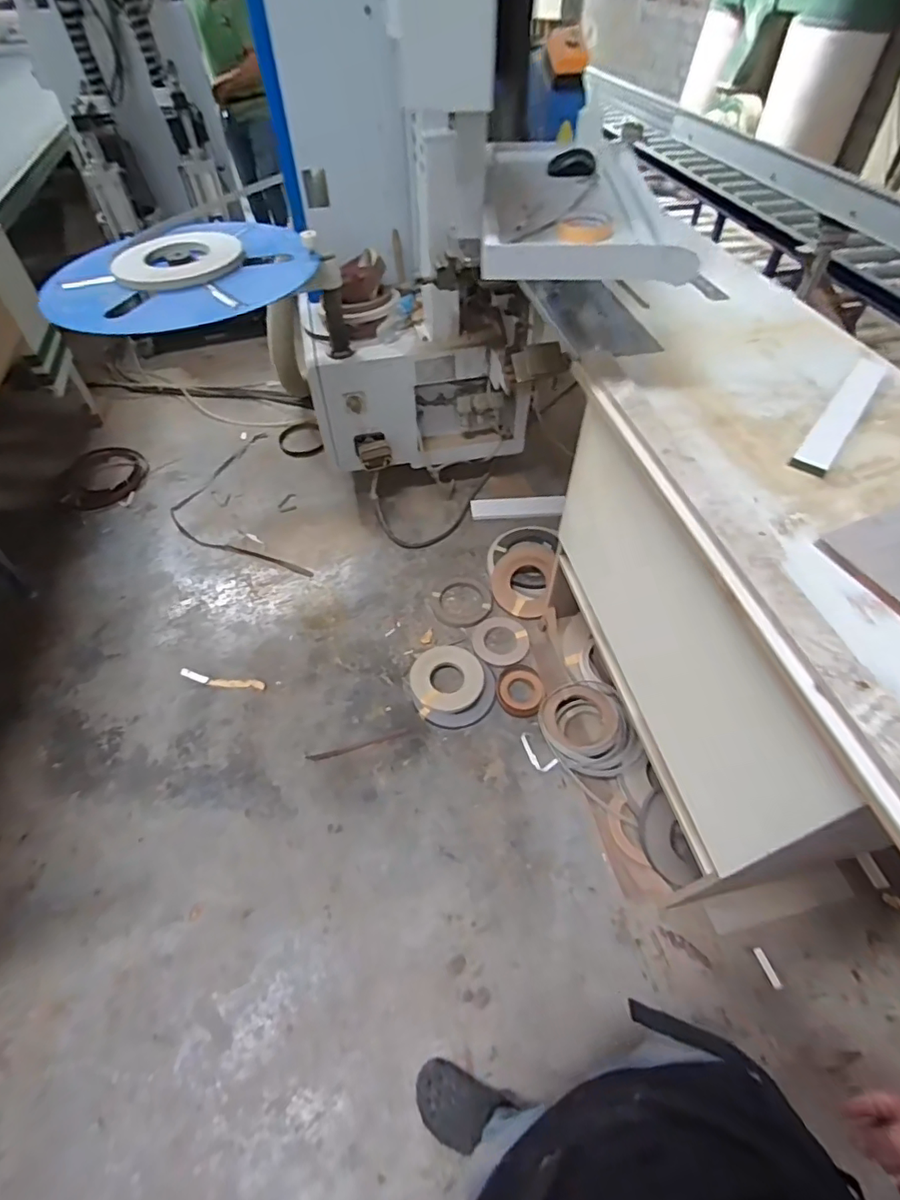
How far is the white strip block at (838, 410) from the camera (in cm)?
97.2
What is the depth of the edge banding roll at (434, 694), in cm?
166.6
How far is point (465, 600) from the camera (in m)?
1.873
